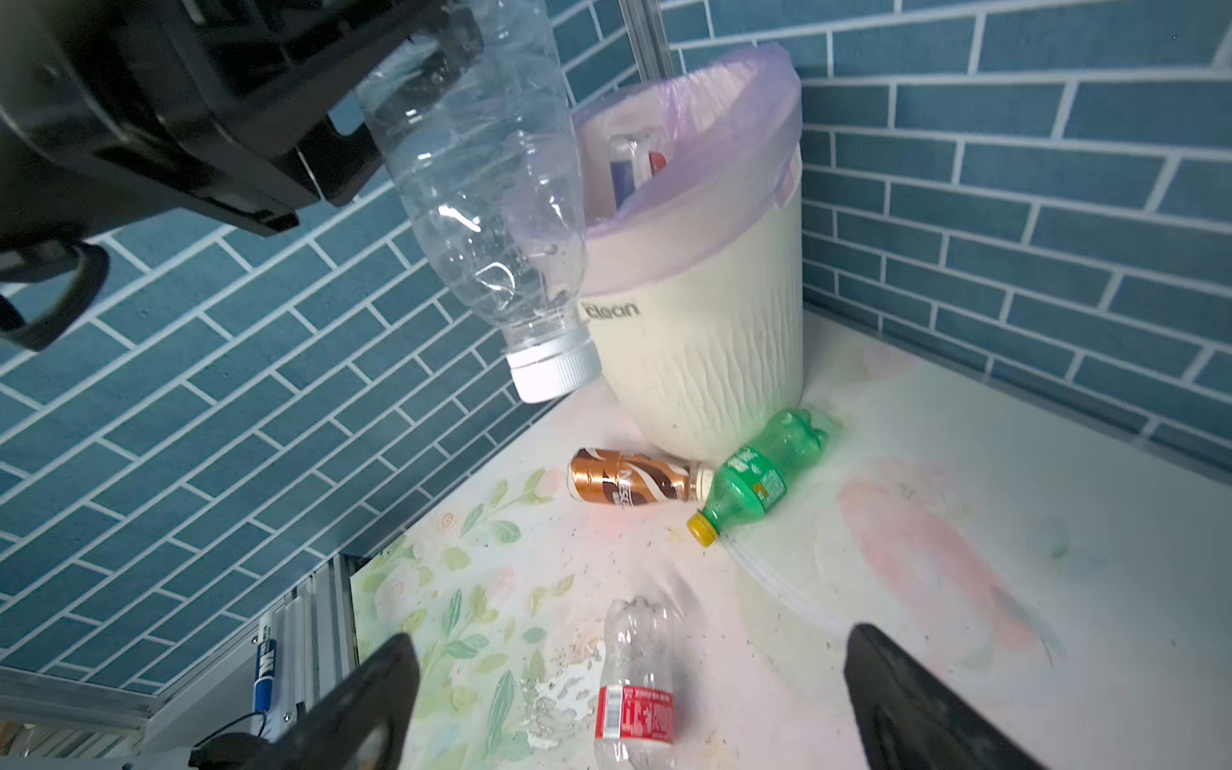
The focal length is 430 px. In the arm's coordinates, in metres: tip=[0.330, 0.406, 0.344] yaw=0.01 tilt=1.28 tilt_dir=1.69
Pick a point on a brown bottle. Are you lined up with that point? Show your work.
Brown bottle: pixel (613, 477)
Going straight down, the gripper lands: below the image
Offset right in the image ~ -0.107 m
Offset up in the image ~ 0.255 m
Image right, in the arm's axes = (cos(yaw), sin(yaw)) = (cos(0.01), sin(0.01)) = (1.000, 0.010)
Image up, in the arm's axes = (-sin(yaw), cos(yaw)) = (-0.010, 1.000)
Move = offset right * image right + offset up * image up = -0.107 * (1.000, 0.010) + 0.255 * (-0.010, 1.000) = (-0.110, 0.254) m
New position = tip + move = (0.330, 0.406) + (-0.110, 0.254) = (0.220, 0.660) m
Distance to move = sqrt((-0.110)**2 + 0.254**2) = 0.277 m
Lined up (within 0.02 m)? 0.277 >= 0.02, so no
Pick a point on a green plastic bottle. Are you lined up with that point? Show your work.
Green plastic bottle: pixel (767, 463)
Going straight down, the gripper lands: below the image
Offset right in the image ~ 0.053 m
Offset up in the image ~ 0.225 m
Image right, in the arm's axes = (cos(yaw), sin(yaw)) = (cos(0.01), sin(0.01)) = (1.000, 0.010)
Image up, in the arm's axes = (-sin(yaw), cos(yaw)) = (-0.010, 1.000)
Move = offset right * image right + offset up * image up = 0.053 * (1.000, 0.010) + 0.225 * (-0.010, 1.000) = (0.051, 0.226) m
New position = tip + move = (0.330, 0.406) + (0.051, 0.226) = (0.381, 0.632) m
Distance to move = sqrt(0.051**2 + 0.226**2) = 0.232 m
Lined up (within 0.02 m)? 0.232 >= 0.02, so no
